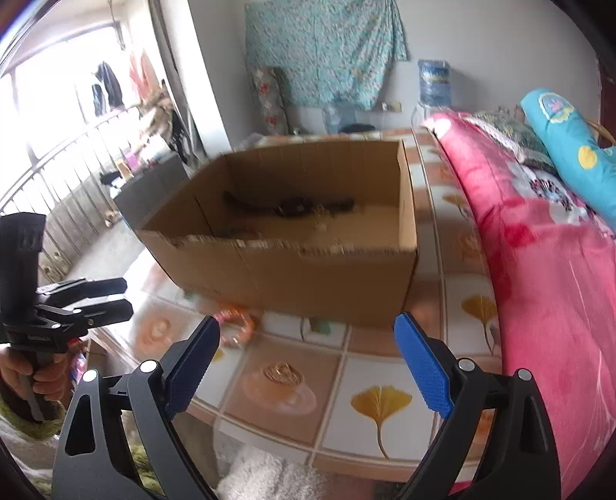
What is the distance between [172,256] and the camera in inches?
9.39

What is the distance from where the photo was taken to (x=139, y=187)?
121.0 cm

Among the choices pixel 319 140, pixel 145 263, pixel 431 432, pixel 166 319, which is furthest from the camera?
pixel 145 263

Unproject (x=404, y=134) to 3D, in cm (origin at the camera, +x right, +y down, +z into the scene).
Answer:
(28.0, -33.7, 56.3)

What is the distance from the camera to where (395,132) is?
23.33 inches

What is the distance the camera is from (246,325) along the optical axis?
0.820 feet

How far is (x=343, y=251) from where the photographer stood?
15.6cm

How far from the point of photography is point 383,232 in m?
0.32

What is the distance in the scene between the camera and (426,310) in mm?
218

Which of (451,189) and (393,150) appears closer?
(393,150)

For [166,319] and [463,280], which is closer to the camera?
[463,280]

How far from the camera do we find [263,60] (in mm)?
1512

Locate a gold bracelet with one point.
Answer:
[283,372]

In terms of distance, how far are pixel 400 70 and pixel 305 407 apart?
2098mm

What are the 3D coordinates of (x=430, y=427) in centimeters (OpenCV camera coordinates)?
(10.5, 14.5, 13.8)

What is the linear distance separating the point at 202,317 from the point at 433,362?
0.27 meters

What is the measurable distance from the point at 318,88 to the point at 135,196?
64.69 inches

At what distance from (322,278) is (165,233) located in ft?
0.77
